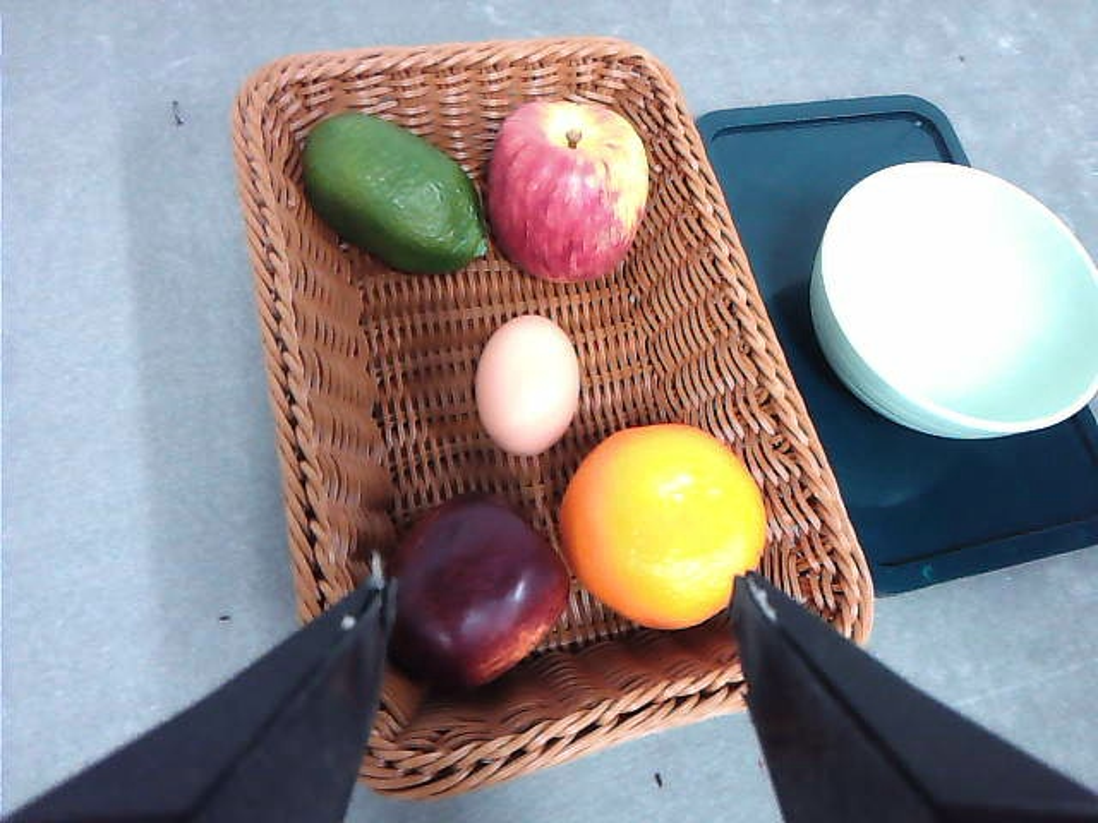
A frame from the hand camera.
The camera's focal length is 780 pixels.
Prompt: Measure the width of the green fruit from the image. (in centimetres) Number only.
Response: 5

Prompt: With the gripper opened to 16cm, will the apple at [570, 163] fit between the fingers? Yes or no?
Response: Yes.

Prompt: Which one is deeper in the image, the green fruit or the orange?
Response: green fruit

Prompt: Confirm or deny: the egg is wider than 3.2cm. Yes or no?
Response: Yes.

